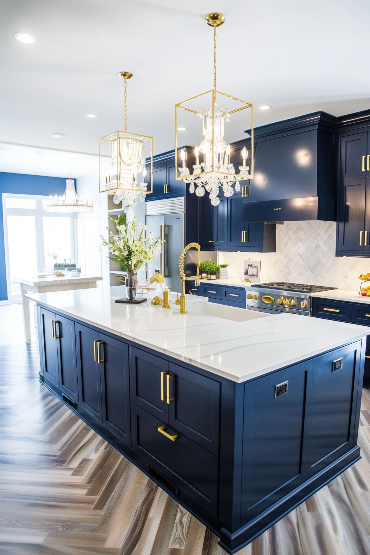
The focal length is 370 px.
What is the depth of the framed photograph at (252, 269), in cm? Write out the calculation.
Endpoints: (252, 260), (252, 282)
Real span ≈ 32.0 cm
Apparent span = 282 − 260 = 22 px
Depth = focal length × real span ÷ apparent span = 370 × 32.0 ÷ 22 = 538.2 cm
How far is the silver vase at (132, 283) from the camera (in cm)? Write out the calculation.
Endpoints: (131, 270), (131, 300)
Real span ≈ 26.1 cm
Apparent span = 300 − 270 = 30 px
Depth = focal length × real span ÷ apparent span = 370 × 26.1 ÷ 30 = 321.9 cm
